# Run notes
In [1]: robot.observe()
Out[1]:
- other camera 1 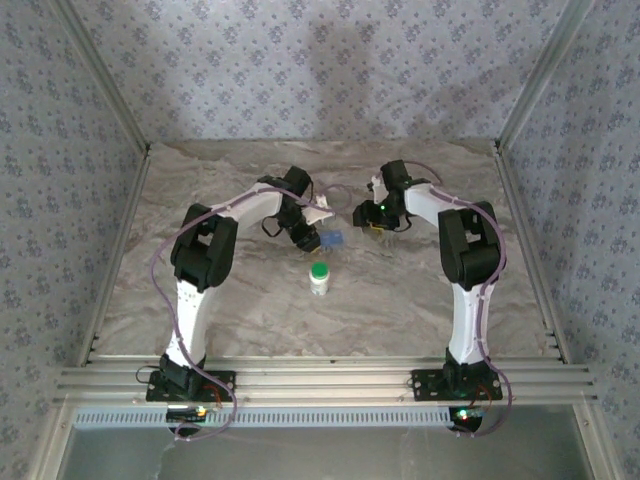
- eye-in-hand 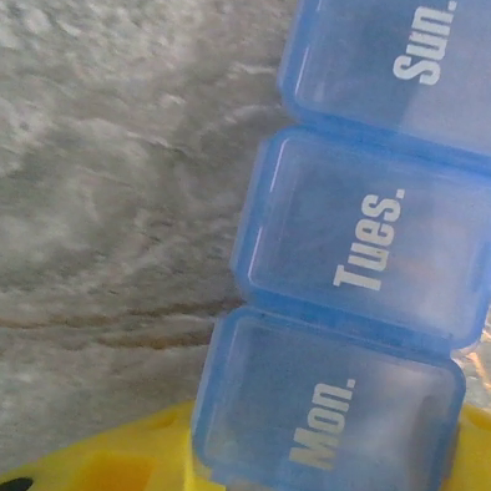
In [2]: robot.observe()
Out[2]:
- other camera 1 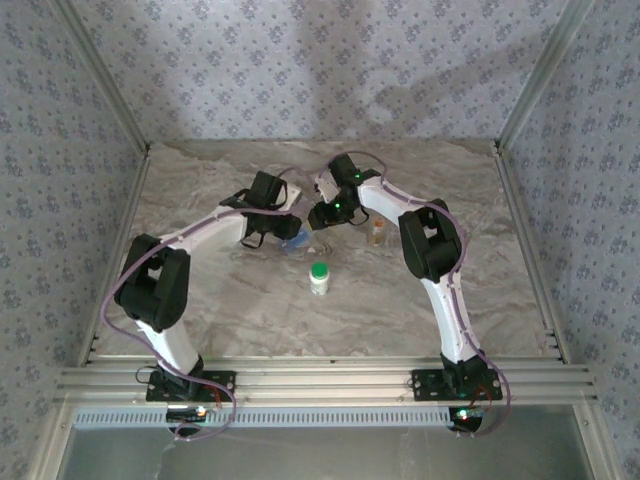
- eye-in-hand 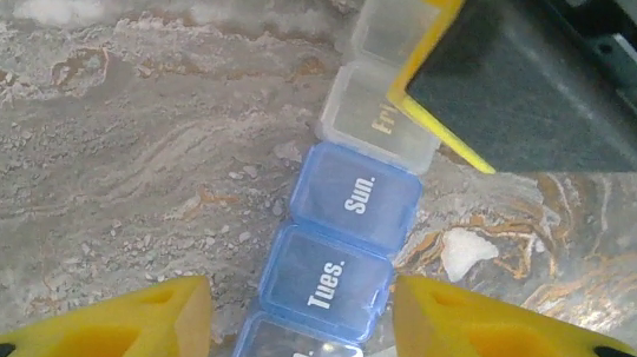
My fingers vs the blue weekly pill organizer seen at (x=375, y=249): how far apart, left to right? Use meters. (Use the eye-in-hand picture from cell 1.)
right 0.008 metres
